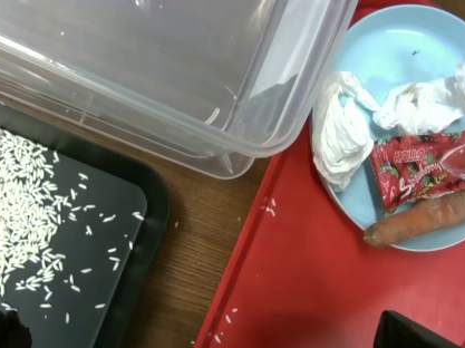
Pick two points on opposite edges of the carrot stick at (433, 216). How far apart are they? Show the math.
Real span ≈ 2.3 cm
Endpoints: (426, 200), (439, 229)
Span in the image = √((439 − 426)² + (229 − 200)²) = 32 px
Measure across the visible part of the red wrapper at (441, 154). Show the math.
Real span ≈ 4.4 cm
Endpoints: (435, 134), (452, 191)
Span in the image = √((452 − 435)² + (191 − 134)²) = 59 px
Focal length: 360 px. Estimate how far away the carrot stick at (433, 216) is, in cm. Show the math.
Distance = focal length × real span ÷ span in the image = 360 × 2.3 ÷ 32 = 25.9 cm
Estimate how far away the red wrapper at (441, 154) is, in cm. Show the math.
Distance = focal length × real span ÷ span in the image = 360 × 4.4 ÷ 59 = 26.8 cm
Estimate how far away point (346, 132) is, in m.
0.242
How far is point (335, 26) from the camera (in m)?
0.164
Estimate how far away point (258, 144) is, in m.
0.157
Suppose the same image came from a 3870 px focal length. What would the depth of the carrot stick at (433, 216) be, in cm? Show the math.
Distance = focal length × real span ÷ span in the image = 3870 × 2.3 ÷ 32 = 278.2 cm
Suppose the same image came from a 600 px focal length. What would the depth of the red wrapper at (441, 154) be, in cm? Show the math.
Distance = focal length × real span ÷ span in the image = 600 × 4.4 ÷ 59 = 44.7 cm
